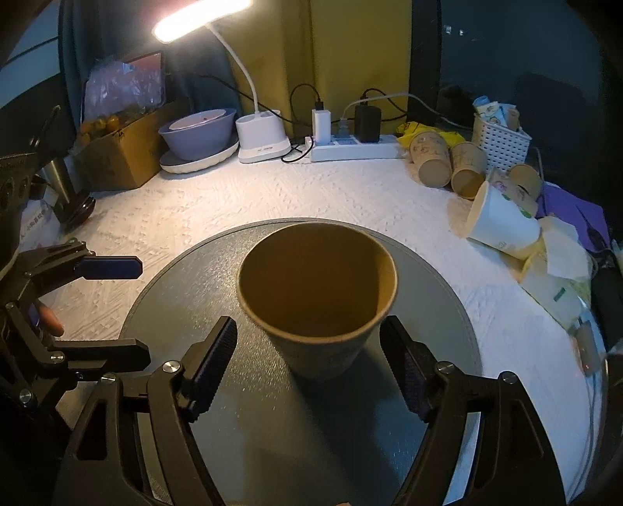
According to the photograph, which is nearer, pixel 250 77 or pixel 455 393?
pixel 455 393

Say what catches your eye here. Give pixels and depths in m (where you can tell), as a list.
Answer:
- power strip (351, 150): 0.389 m
- white cup (502, 222): 0.185 m
- white basket (500, 136)
- brown paper cup (317, 296): 0.160 m
- round grey mat (234, 428): 0.123 m

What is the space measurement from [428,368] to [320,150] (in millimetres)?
382

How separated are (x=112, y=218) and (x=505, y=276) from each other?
0.576 meters

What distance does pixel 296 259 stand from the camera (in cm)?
14.0

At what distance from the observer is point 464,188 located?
0.956ft

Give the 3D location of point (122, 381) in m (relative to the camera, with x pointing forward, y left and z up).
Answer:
(0.061, 0.071, -0.048)

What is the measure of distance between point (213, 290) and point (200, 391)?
148 mm

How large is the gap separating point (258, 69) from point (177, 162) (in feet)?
0.794

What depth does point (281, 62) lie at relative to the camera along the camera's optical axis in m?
0.328

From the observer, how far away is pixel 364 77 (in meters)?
0.338

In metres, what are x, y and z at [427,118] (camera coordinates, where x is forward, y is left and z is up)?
(0.388, -0.244, 0.280)

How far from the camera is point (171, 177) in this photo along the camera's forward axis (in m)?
0.396

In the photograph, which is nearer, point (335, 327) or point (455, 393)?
point (455, 393)

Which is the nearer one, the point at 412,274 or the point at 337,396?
the point at 337,396

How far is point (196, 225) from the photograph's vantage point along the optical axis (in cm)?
28.4

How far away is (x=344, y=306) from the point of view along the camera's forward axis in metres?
0.159

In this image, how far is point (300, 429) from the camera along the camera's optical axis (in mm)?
123
